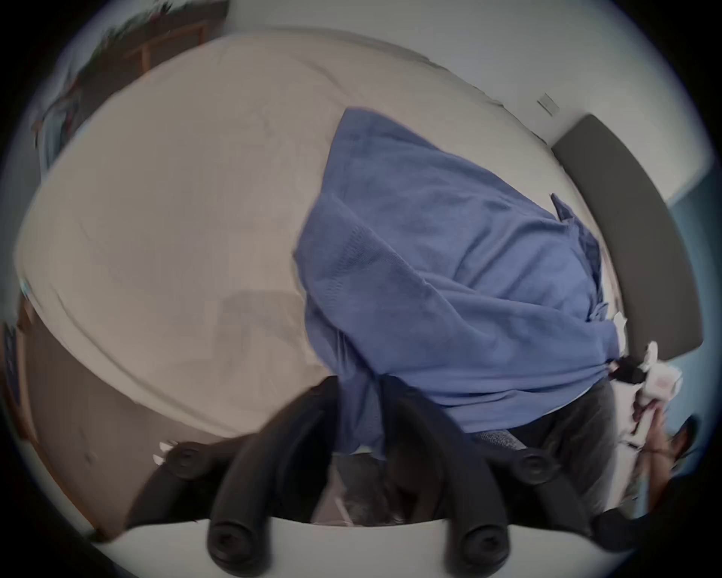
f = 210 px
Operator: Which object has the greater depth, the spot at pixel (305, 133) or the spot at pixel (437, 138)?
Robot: spot at pixel (437, 138)
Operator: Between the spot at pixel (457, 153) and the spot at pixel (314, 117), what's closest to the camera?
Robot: spot at pixel (314, 117)
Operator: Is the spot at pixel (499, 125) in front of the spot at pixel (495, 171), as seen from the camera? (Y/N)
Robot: N
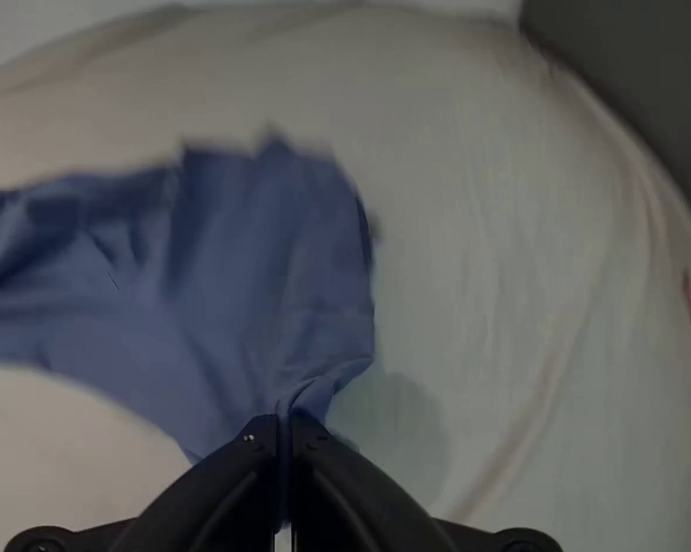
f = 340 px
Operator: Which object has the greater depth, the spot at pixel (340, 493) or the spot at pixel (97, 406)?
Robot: spot at pixel (97, 406)
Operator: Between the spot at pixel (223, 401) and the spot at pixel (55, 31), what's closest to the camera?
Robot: spot at pixel (223, 401)
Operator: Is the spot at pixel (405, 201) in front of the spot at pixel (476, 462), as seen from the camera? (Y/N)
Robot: N
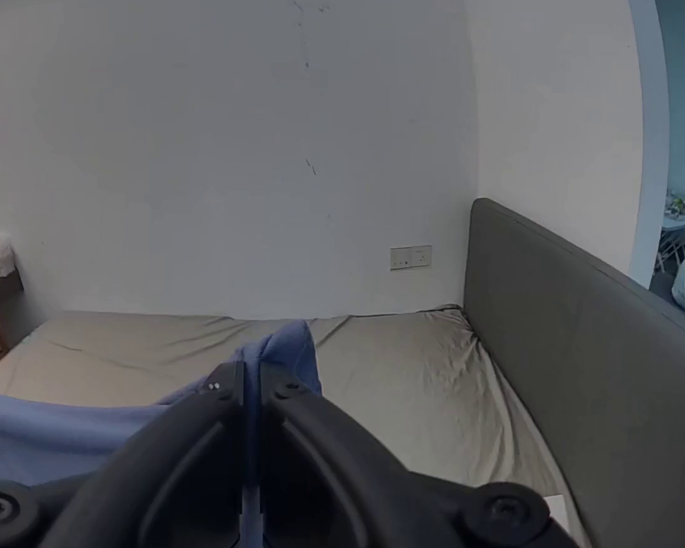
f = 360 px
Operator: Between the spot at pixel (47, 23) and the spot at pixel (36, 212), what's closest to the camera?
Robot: spot at pixel (47, 23)
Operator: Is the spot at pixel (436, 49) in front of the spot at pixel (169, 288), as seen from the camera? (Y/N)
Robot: Y
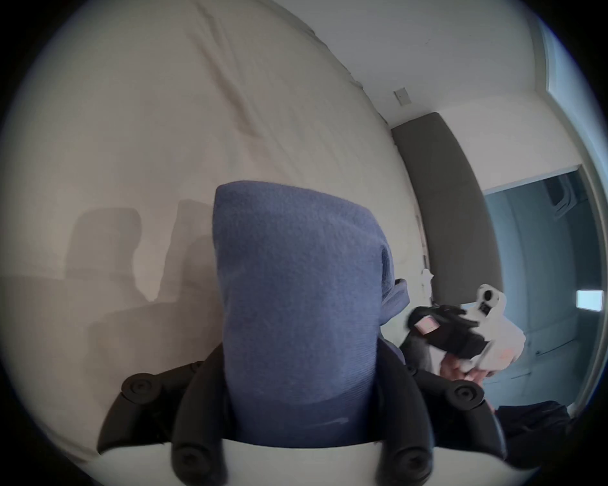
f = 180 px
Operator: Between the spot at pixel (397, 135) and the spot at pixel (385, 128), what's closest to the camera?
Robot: spot at pixel (385, 128)
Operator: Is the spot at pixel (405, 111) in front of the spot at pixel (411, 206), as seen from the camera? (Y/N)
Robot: N
